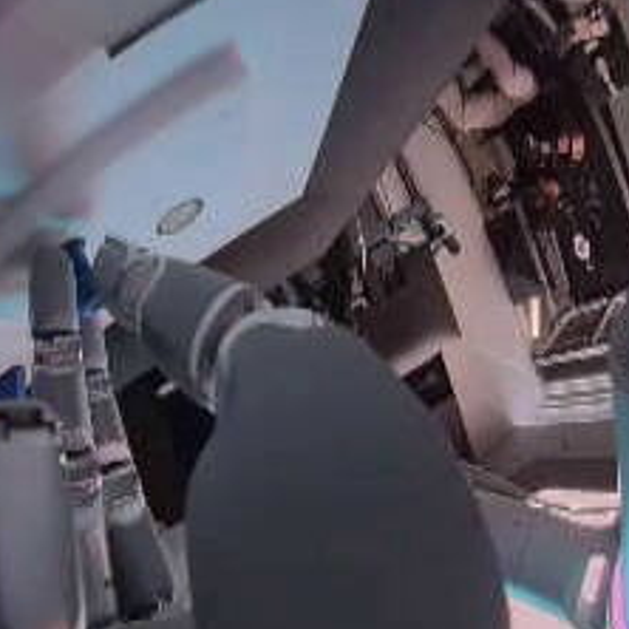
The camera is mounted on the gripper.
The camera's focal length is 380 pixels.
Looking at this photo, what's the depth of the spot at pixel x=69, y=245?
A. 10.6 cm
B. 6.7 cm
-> A.
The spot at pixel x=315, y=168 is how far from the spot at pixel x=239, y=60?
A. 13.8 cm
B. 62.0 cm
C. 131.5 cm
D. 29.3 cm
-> A.
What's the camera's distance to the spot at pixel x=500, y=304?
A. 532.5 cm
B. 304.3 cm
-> B.
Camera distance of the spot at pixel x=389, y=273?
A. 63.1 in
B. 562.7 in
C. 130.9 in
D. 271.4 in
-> A.
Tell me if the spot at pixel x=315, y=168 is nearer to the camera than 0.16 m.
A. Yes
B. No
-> B.
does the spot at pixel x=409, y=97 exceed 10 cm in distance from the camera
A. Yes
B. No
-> A.
